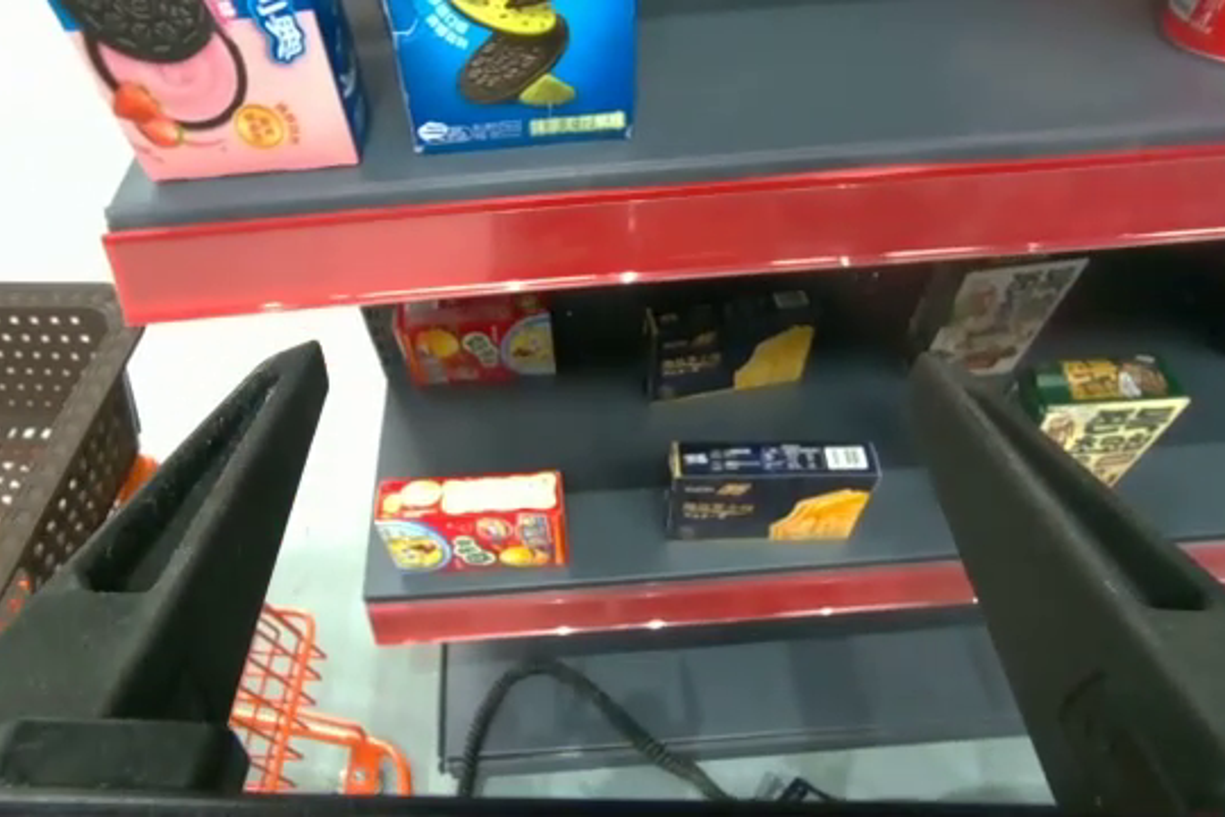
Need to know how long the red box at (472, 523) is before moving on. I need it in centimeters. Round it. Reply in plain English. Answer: 17 centimetres, roughly.
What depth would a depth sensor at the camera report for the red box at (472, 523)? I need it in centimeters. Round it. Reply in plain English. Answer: I'd say 66 centimetres.
